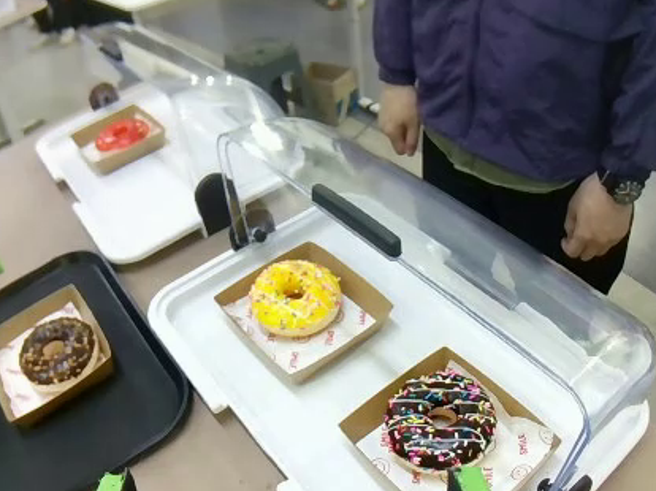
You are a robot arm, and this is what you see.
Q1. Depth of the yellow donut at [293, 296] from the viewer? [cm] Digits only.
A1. 58.8

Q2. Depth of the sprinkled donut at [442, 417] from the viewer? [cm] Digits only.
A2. 45.8

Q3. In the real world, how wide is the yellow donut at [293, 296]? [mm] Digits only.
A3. 91

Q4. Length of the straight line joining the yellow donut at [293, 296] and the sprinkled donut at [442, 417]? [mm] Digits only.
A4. 208

